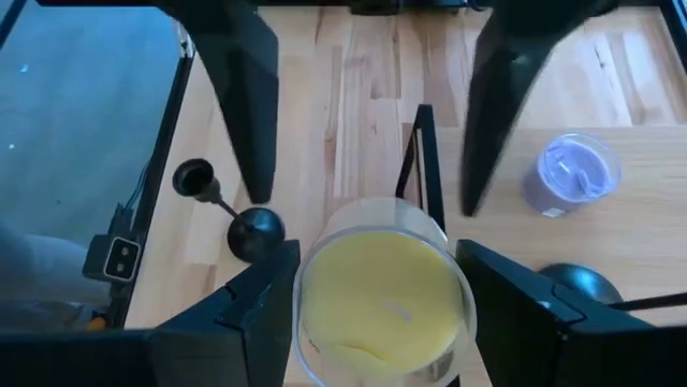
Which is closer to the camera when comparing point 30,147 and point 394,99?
point 394,99

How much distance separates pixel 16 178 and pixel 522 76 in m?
1.877

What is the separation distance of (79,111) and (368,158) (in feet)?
5.287

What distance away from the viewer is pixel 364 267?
92 millimetres

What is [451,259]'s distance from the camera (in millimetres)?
92

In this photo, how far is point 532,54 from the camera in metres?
0.105

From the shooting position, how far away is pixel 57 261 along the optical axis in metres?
0.867

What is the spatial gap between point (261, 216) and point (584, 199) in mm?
320

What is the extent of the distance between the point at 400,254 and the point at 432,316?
0.060 feet

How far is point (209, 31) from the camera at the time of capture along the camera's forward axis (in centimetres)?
11.2

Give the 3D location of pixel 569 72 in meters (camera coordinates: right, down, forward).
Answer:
(0.317, -0.175, 0.499)

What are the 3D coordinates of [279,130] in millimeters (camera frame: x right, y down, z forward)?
(-97, -86, 479)

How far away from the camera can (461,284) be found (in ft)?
0.300

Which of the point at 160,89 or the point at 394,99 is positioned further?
the point at 160,89

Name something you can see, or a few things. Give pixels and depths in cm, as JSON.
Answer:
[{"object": "small purple candle", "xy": [569, 173], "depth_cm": 24.9}]

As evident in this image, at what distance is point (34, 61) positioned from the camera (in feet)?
5.302

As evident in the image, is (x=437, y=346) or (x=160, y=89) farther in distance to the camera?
(x=160, y=89)

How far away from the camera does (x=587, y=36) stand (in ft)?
1.715
